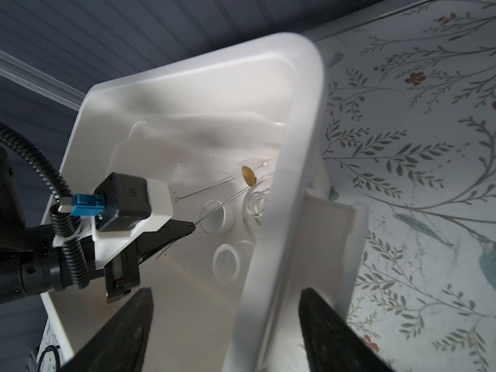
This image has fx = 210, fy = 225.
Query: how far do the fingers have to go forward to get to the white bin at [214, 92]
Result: Estimated 11.5 centimeters.
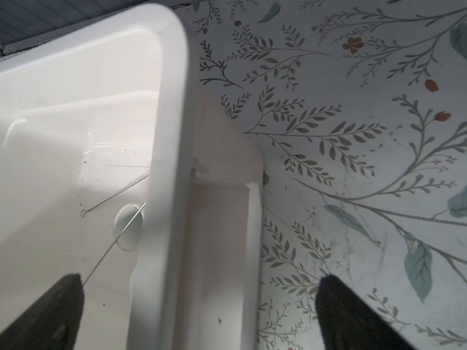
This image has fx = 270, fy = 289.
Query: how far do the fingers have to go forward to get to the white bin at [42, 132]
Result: Estimated 25.2 centimeters.
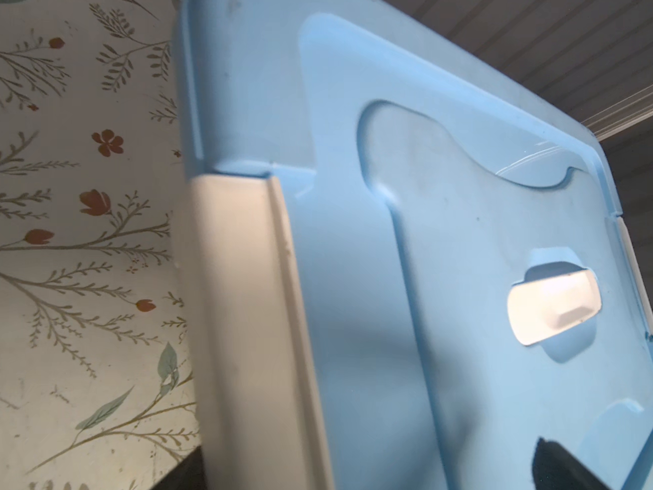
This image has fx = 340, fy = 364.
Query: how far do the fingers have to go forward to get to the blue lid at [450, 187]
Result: Estimated 7.2 centimeters.
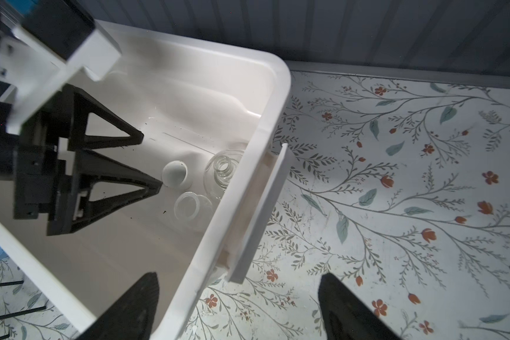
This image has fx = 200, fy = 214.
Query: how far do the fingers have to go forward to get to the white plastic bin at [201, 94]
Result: Estimated 20.2 centimeters.
